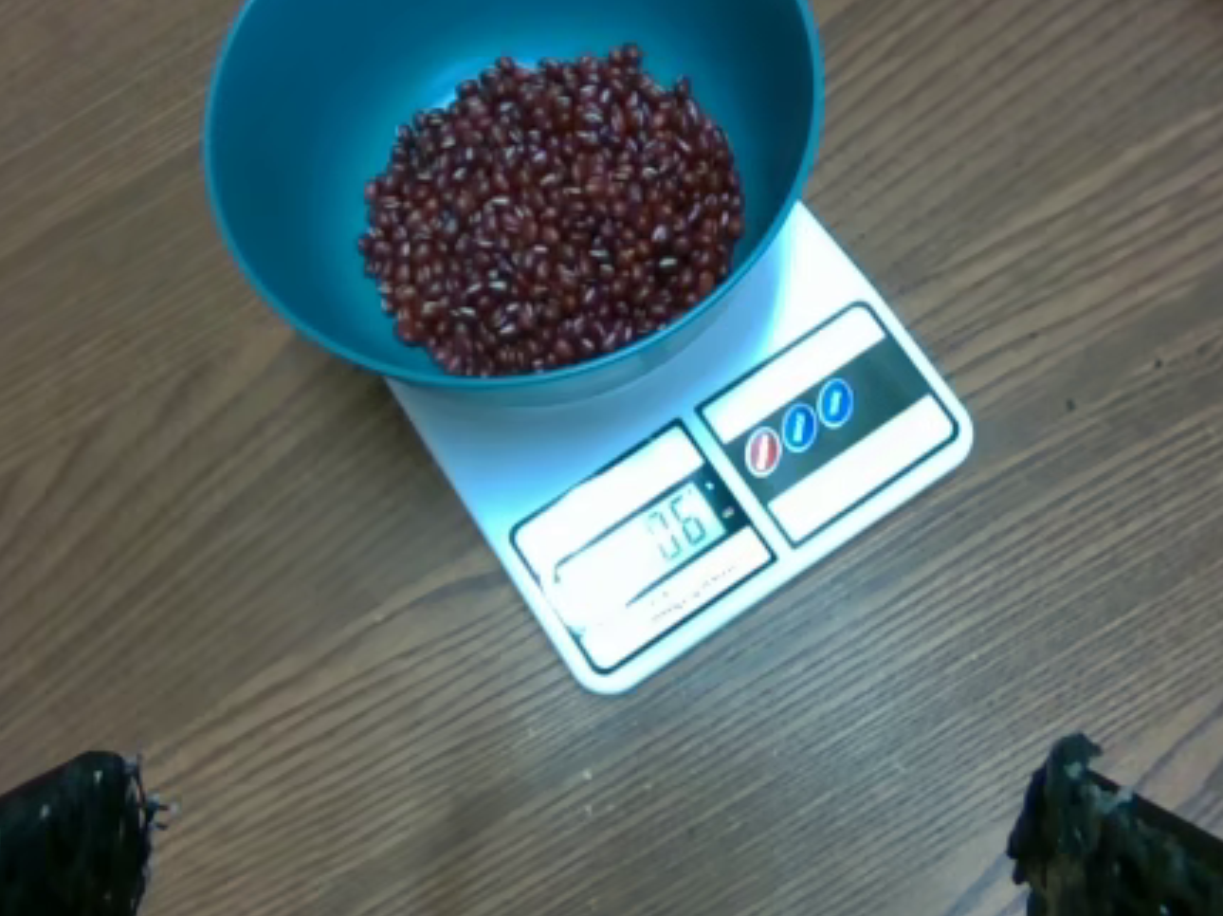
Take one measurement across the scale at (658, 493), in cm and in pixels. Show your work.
Actual size ≈ 15.3 cm
Edge pixels: (492, 548), (883, 300)
Apparent size = sqrt((883 - 492)^2 + (548 - 300)^2) = 463 px
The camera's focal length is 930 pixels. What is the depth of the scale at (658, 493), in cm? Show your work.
Depth = focal length * actual size / apparent size = 930 * 15.3 / 463 = 30.7 cm
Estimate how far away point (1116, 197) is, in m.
0.330
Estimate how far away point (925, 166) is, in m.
0.341
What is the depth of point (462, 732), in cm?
30.4
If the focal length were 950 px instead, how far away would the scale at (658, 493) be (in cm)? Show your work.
Depth = focal length * actual size / apparent size = 950 * 15.3 / 463 = 31.4 cm
